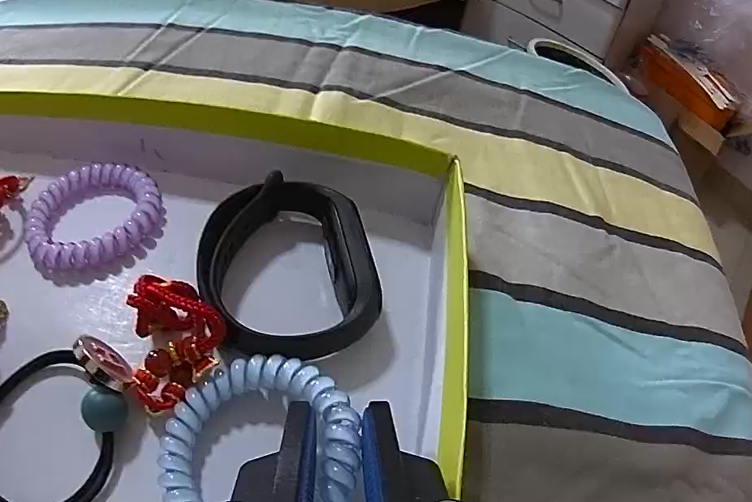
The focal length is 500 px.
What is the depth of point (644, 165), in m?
0.243
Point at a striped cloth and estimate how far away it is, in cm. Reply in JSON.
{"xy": [614, 409], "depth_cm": 14.8}
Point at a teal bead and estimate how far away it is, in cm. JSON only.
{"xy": [102, 406], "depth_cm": 12.0}
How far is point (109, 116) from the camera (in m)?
0.175
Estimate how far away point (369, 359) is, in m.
0.152
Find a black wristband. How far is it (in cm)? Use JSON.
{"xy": [255, 204], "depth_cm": 16.1}
